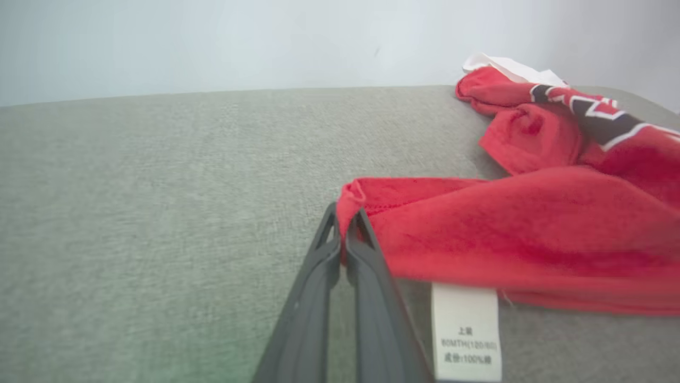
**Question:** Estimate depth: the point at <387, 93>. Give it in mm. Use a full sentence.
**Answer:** The range from the camera to the point at <387, 93> is 292 mm.

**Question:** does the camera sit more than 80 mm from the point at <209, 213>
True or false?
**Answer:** True.

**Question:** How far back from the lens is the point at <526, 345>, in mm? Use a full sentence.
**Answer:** Measured from the camera, the point at <526, 345> is 106 mm away.

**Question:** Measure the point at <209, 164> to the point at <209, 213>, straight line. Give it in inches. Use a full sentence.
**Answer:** The point at <209, 164> and the point at <209, 213> are 1.7 in apart.

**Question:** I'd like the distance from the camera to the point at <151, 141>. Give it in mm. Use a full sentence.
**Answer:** The camera sees the point at <151, 141> at a depth of 177 mm.

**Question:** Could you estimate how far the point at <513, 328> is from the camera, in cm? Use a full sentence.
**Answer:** The depth of the point at <513, 328> is 11.1 cm.

